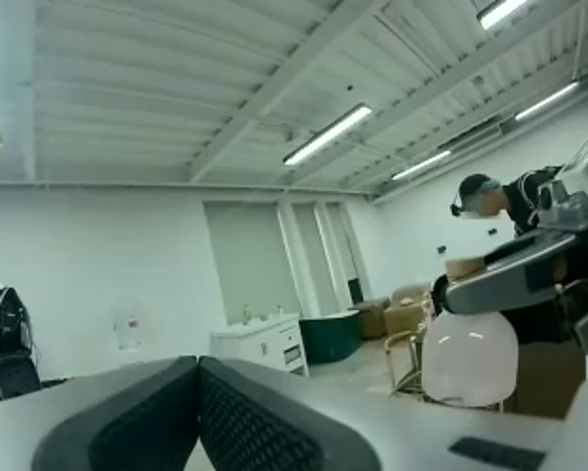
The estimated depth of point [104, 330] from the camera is 252 cm.
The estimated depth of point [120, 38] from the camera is 141 cm.
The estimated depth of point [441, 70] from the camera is 320 cm.
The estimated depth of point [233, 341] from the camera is 317 cm.
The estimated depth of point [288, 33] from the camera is 198 cm.
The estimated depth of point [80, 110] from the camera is 185 cm.
